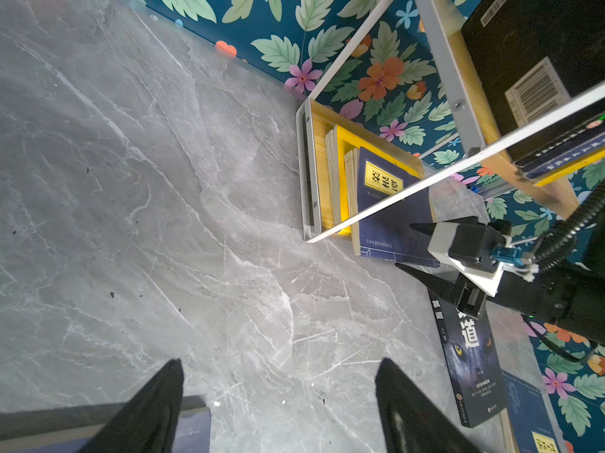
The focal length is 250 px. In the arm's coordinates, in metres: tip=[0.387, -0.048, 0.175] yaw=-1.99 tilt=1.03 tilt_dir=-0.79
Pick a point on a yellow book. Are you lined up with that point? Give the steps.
Yellow book: pixel (549, 176)
Spot straight below the gripper: (180, 370)
Gap right in the picture ~ 0.198 m
Gap up in the picture ~ 0.121 m
Picture right, in the arm's axes = (cos(yaw), sin(yaw)) = (cos(-1.99), sin(-1.99)) = (-0.407, -0.913)
Picture up, in the arm's axes = (-sin(yaw), cos(yaw)) = (0.913, -0.407)
Move = gap right * picture right + gap up * picture up = 0.198 * (-0.407, -0.913) + 0.121 * (0.913, -0.407) = (0.030, -0.230) m
New position = tip + move = (0.387, -0.048) + (0.030, -0.230) = (0.417, -0.278) m
Length of the move = sqrt(0.030**2 + (-0.230)**2) = 0.232 m
Lined up (within 0.02 m)? 0.232 >= 0.02, so no
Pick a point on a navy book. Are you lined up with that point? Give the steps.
Navy book: pixel (385, 238)
Spot straight below the gripper: (180, 370)
Gap right in the picture ~ 0.223 m
Gap up in the picture ~ 0.142 m
Picture right, in the arm's axes = (cos(yaw), sin(yaw)) = (cos(-1.99), sin(-1.99)) = (-0.407, -0.913)
Picture up, in the arm's axes = (-sin(yaw), cos(yaw)) = (0.913, -0.407)
Move = gap right * picture right + gap up * picture up = 0.223 * (-0.407, -0.913) + 0.142 * (0.913, -0.407) = (0.039, -0.261) m
New position = tip + move = (0.387, -0.048) + (0.039, -0.261) = (0.426, -0.309) m
Length of the move = sqrt(0.039**2 + (-0.261)**2) = 0.264 m
Lined up (within 0.02 m)? 0.264 >= 0.02, so no
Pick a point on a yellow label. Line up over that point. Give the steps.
Yellow label: pixel (380, 180)
Spot straight below the gripper: (180, 370)
Gap right in the picture ~ 0.212 m
Gap up in the picture ~ 0.215 m
Picture right, in the arm's axes = (cos(yaw), sin(yaw)) = (cos(-1.99), sin(-1.99)) = (-0.407, -0.913)
Picture up, in the arm's axes = (-sin(yaw), cos(yaw)) = (0.913, -0.407)
Move = gap right * picture right + gap up * picture up = 0.212 * (-0.407, -0.913) + 0.215 * (0.913, -0.407) = (0.110, -0.281) m
New position = tip + move = (0.387, -0.048) + (0.110, -0.281) = (0.497, -0.329) m
Length of the move = sqrt(0.110**2 + (-0.281)**2) = 0.302 m
Already lined up (within 0.02 m)? 0.302 >= 0.02, so no
